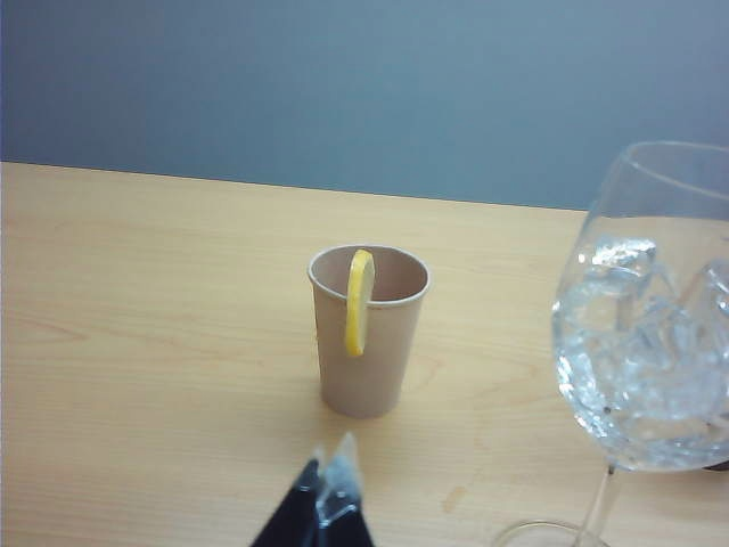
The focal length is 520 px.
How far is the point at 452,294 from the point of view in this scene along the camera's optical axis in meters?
0.48

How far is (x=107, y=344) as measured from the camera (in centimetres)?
37.7

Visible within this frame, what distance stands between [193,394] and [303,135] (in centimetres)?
43.2

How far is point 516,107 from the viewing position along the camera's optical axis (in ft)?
2.13

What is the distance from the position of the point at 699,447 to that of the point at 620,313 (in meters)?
0.05

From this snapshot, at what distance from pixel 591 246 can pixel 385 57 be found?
532mm

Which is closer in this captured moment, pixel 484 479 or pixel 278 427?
pixel 484 479

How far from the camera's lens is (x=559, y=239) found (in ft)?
2.03

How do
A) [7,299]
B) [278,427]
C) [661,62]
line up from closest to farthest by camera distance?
[278,427]
[7,299]
[661,62]

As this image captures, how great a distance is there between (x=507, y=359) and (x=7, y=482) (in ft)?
1.06

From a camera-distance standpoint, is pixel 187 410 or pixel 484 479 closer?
pixel 484 479

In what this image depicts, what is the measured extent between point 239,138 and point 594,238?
0.60 metres

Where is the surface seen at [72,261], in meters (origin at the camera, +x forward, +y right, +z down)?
(0.484, -0.281, -0.012)

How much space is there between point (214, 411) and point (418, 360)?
14.8 centimetres

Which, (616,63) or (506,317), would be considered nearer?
(506,317)

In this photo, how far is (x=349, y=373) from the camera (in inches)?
12.09

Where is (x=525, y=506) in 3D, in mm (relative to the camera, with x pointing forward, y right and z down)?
(279, 81, 124)

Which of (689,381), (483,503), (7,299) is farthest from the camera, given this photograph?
(7,299)

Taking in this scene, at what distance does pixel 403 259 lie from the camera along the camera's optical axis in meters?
0.34

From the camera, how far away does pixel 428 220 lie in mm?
643

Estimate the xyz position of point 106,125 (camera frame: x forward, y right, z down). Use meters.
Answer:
(0.688, -0.354, -0.197)

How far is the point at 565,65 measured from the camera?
2.046 ft

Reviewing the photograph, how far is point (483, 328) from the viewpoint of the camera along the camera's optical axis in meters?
0.43
